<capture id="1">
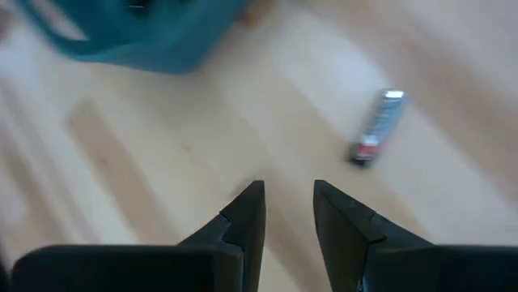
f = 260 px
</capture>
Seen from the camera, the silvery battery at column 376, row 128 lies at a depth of 6.4 inches.
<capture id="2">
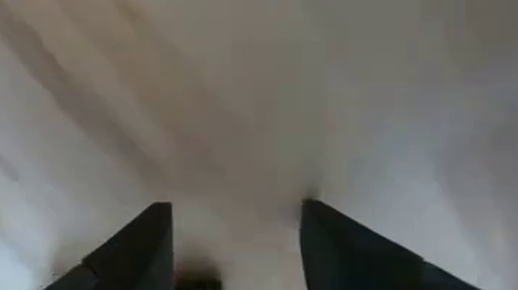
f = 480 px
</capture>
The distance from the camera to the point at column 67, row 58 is 3.5 inches.
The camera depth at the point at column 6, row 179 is 4.1 inches.
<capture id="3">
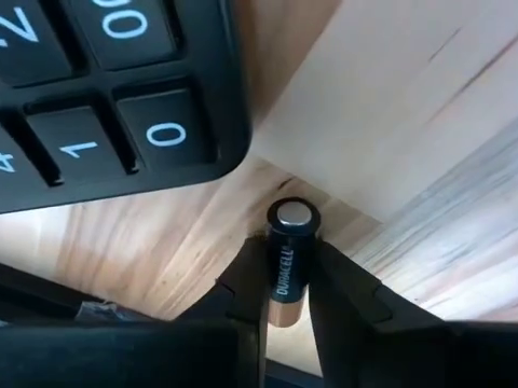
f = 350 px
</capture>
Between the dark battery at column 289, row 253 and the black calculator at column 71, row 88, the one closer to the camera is the black calculator.
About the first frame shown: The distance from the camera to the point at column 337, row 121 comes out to 6.7 inches.
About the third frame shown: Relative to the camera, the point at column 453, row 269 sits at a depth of 3.7 inches.
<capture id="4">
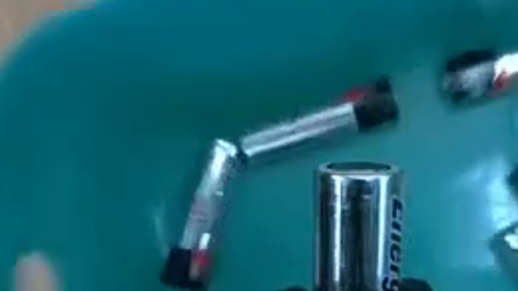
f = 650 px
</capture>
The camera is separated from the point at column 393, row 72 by 8.4 inches.
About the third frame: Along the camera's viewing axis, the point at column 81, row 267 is 4.6 inches out.
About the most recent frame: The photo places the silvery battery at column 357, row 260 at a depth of 3.8 inches.
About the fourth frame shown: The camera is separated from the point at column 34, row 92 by 6.3 inches.
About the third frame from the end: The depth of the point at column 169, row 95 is 3.7 inches.
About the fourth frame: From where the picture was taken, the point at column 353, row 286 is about 3.7 inches away.
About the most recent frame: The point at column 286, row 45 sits 7.4 inches from the camera.
